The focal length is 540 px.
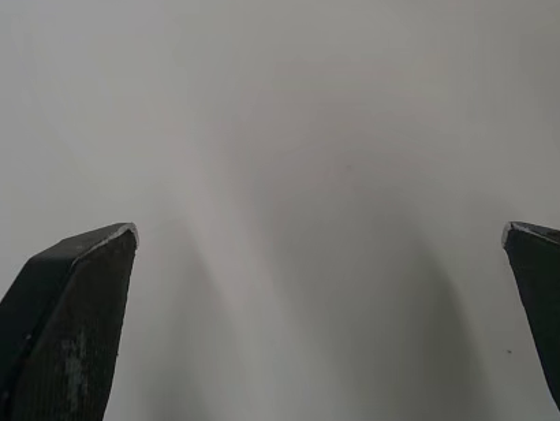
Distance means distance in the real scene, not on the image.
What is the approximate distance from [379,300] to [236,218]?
4.0cm

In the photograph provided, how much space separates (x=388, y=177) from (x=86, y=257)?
0.259ft

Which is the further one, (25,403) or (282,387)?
(282,387)

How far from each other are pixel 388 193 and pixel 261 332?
45mm

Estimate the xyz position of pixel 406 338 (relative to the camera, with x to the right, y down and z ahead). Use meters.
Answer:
(0.028, 0.028, 0.118)

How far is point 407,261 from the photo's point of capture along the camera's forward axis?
0.406ft

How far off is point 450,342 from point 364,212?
35 mm

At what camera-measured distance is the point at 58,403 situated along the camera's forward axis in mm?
66

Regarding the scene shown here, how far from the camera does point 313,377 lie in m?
0.12

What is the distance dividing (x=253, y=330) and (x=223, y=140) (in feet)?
0.17

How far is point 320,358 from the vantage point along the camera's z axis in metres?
0.12

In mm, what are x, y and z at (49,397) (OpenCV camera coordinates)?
(-27, 22, 64)

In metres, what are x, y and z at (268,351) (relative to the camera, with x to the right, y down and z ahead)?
(-0.003, 0.032, 0.123)

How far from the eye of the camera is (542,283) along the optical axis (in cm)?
8.7

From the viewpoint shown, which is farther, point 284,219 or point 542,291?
point 284,219

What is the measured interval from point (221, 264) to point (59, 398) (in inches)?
2.65

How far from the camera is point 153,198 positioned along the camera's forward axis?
14.0 cm

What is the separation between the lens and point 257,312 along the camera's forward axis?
0.13 meters

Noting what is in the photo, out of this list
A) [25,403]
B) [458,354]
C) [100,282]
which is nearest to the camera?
[25,403]

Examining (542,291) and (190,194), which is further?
(190,194)

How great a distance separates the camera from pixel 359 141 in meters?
0.14

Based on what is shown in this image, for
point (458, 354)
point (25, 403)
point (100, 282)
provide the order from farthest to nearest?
point (458, 354) > point (100, 282) > point (25, 403)

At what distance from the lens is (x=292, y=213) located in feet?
0.44
